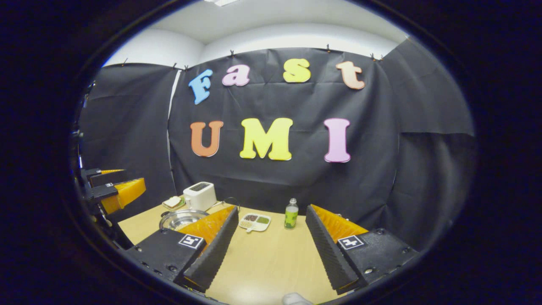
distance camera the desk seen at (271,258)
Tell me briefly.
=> The camera is 407 mm from the desk seen at (271,258).
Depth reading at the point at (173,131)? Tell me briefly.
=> 861 mm, roughly.
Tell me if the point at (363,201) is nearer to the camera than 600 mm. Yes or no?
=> no
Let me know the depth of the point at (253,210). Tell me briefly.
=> Depth: 794 mm.
